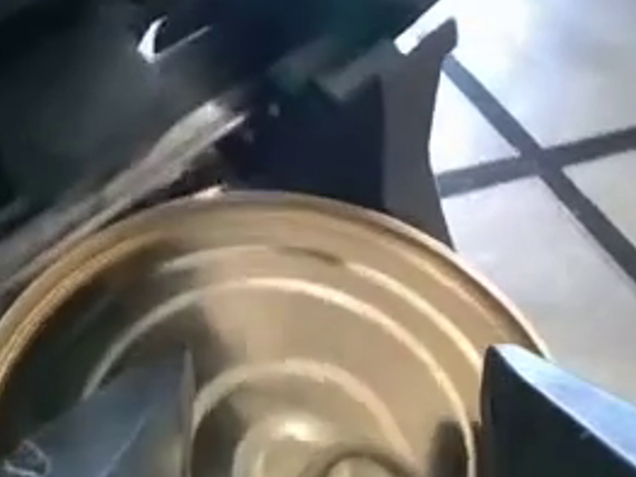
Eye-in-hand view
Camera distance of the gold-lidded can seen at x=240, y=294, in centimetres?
Approximately 11.8 cm
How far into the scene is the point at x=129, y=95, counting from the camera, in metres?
Approximately 0.106 m
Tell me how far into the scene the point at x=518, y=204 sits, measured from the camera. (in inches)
Approximately 70.0 in
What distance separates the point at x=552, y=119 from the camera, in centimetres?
Approximately 201.9 cm
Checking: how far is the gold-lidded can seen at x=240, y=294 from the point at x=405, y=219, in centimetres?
Approximately 3.6 cm
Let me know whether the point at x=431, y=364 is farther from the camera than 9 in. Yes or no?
No
